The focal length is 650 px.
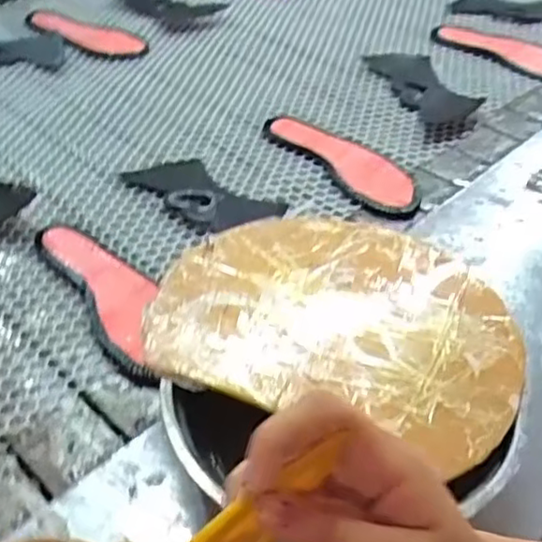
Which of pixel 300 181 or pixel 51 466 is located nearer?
pixel 51 466

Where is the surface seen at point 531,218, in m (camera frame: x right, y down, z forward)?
(0.249, -0.049, 0.641)

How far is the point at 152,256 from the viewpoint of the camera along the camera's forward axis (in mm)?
629

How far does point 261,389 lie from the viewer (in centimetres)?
39.6

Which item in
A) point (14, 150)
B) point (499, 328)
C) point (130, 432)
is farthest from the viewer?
point (14, 150)

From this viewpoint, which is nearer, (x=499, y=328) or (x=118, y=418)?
(x=499, y=328)

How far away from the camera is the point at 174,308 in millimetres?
446

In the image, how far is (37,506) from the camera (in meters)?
0.431

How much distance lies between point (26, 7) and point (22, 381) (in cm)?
79.0

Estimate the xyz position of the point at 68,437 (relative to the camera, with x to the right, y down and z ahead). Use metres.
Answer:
(-0.151, 0.125, 0.474)

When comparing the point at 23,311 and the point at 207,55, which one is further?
the point at 207,55

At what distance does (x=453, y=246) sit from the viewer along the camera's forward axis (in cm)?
60.0

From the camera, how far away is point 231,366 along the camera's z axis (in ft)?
1.331

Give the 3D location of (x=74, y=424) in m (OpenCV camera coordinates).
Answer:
(-0.149, 0.117, 0.482)

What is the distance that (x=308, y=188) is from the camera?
71.7 centimetres

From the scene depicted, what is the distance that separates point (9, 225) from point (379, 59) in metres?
0.540

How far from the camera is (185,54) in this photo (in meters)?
0.969

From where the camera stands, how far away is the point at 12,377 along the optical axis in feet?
1.686

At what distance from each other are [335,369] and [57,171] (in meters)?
0.468

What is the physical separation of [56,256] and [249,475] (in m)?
0.439

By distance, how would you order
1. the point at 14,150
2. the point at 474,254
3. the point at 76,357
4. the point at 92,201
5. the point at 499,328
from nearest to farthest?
the point at 499,328 < the point at 76,357 < the point at 474,254 < the point at 92,201 < the point at 14,150

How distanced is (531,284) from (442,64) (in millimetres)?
483
